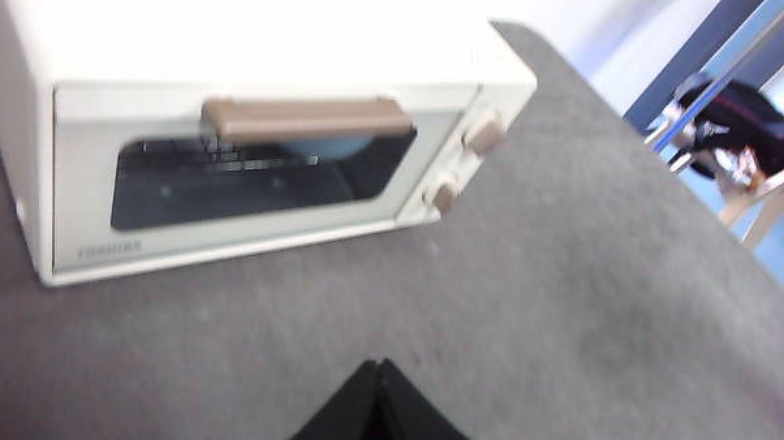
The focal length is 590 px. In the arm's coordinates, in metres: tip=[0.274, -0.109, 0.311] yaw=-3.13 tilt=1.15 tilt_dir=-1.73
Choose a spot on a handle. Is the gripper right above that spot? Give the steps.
Handle: at (309, 117)
Where the gripper would land: below the image
Gap right in the image: about -0.006 m
Gap up in the image: about 0.245 m
Image right, in the arm's axes = (cos(yaw), sin(yaw)) = (cos(-3.13), sin(-3.13)) = (-1.000, -0.012)
Image up, in the arm's axes = (-sin(yaw), cos(yaw)) = (0.012, -1.000)
Move = gap right * image right + gap up * image up = -0.006 * (-1.000, -0.012) + 0.245 * (0.012, -1.000) = (0.009, -0.245) m
Goal = tip + move = (0.274, -0.109) + (0.009, -0.245) = (0.283, -0.354) m
Distance to move = sqrt(0.009^2 + (-0.245)^2) = 0.245 m
Lined up (within 0.02 m)? 0.245 >= 0.02, so no
